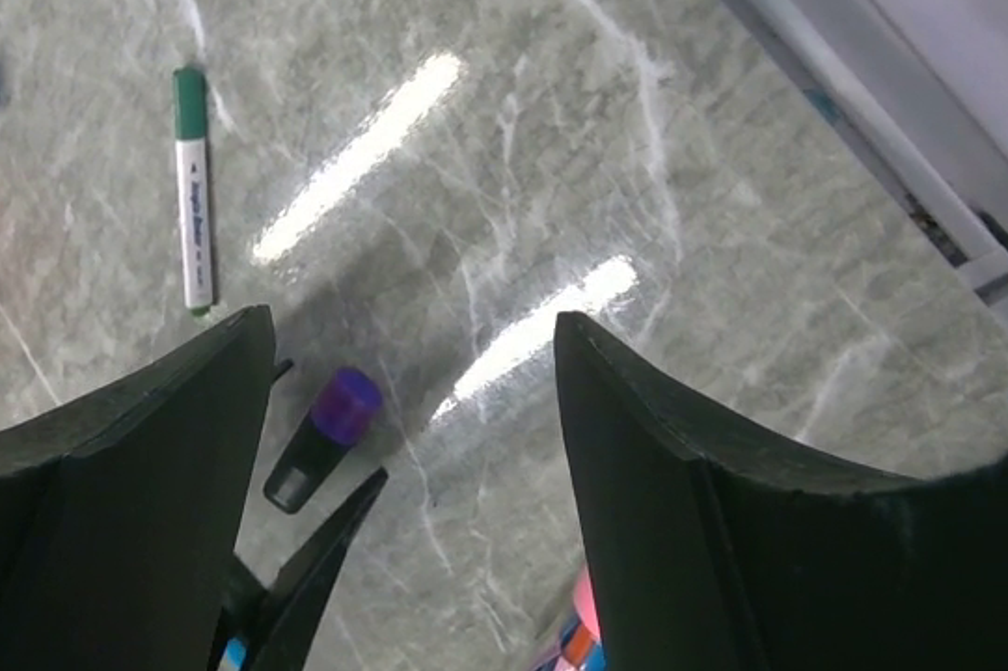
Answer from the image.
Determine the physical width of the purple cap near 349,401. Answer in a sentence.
The real width of the purple cap near 349,401 is roughly 2.8 cm.

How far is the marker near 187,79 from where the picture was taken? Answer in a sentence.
Measured from the camera, the marker near 187,79 is 31.9 cm away.

